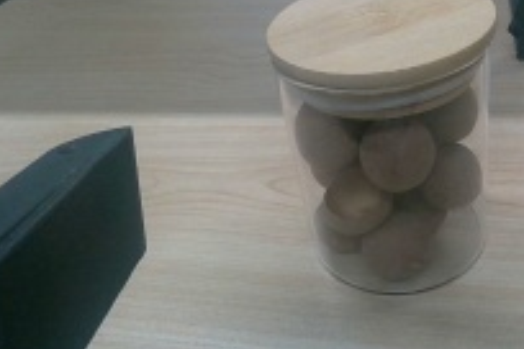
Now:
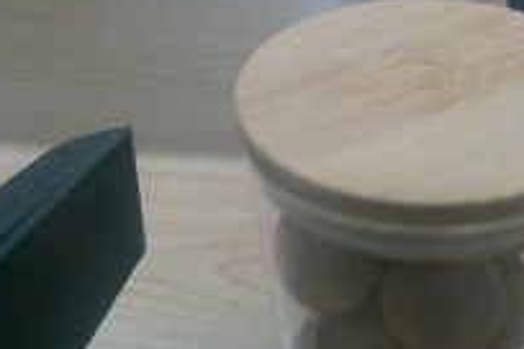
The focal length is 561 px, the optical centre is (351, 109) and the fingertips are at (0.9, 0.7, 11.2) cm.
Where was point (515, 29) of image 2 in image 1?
out of view
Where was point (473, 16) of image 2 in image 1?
out of view
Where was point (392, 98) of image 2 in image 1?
[358, 30]
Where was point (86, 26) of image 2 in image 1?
[161, 28]
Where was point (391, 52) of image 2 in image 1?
[362, 7]
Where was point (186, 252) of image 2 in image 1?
[244, 175]
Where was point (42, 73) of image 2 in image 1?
[131, 63]
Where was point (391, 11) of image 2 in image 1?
out of view
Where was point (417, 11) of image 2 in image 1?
out of view
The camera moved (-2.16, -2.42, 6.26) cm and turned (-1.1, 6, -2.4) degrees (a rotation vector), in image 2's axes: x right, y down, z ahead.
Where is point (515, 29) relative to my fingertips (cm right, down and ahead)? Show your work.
Same point in image 1: out of view, so can't triangulate
Depth ≈ 12.4 cm
Right of the camera = (x − centre x) × depth / focal length = (515 − 351) × 12.4 / 561 = 3.6 cm
Down from the camera = (y − centre y) × depth / focal length = (29 − 109) × 12.4 / 561 = -1.8 cm
Offset = (right, down, depth) − fingertips = (3.6, -1.8, 12.4) − (0.9, 0.7, 11.2) = (2.7, -2.5, 1.2) cm
If I closed now, would that point be between the fingertips? no
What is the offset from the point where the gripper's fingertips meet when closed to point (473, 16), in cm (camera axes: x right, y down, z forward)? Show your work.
Same point in image 1: out of view, so can't triangulate
Depth ≈ 13.0 cm
Right of the camera = (x − centre x) × depth / focal length = (473 − 351) × 13.0 / 561 = 2.8 cm
Down from the camera = (y − centre y) × depth / focal length = (16 − 109) × 13.0 / 561 = -2.2 cm
Offset = (right, down, depth) − fingertips = (2.8, -2.2, 13.0) − (0.9, 0.7, 11.2) = (1.9, -2.9, 1.8) cm
If I closed now, would that point be between the fingertips? no
